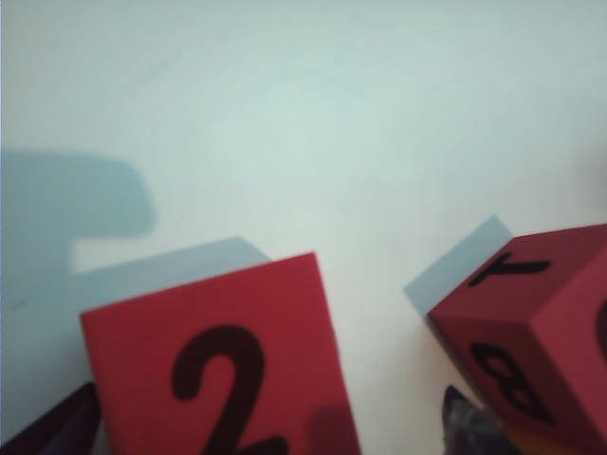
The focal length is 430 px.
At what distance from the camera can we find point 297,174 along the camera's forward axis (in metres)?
0.152

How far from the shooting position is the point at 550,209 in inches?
7.17

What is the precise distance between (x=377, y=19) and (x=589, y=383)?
143 mm

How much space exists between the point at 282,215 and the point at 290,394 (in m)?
0.069

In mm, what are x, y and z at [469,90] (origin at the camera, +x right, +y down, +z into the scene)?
(65, -57, 178)

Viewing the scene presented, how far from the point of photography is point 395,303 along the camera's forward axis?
157 millimetres

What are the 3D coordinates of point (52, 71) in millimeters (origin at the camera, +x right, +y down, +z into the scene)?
(-80, -49, 134)

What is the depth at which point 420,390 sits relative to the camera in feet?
0.513

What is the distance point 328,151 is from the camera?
0.157 m

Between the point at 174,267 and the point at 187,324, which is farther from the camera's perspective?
the point at 174,267

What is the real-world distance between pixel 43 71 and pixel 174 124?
4.1 centimetres

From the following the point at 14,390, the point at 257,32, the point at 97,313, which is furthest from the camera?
the point at 257,32

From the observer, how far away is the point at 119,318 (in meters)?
0.085

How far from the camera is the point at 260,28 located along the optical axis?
0.507 feet

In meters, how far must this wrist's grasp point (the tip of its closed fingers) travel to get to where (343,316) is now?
0.061

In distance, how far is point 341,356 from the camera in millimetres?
150

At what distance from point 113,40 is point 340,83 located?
0.078 metres

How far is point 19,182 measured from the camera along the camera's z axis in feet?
0.419

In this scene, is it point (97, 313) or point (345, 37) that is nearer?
point (97, 313)

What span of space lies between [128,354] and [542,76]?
195mm

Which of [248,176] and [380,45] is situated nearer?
[248,176]

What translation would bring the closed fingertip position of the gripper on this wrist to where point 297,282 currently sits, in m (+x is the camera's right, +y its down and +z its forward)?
(0.006, -0.026, 0.001)

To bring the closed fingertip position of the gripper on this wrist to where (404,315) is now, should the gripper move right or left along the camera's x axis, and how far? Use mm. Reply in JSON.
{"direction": "right", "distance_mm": 43}

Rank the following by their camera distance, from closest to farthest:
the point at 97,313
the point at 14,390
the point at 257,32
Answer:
1. the point at 97,313
2. the point at 14,390
3. the point at 257,32

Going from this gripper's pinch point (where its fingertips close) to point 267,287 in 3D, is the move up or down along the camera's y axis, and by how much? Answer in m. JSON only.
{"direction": "up", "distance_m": 0.025}

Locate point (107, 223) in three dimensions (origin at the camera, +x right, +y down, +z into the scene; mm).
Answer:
(-63, -2, 133)

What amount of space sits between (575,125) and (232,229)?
15.8 centimetres
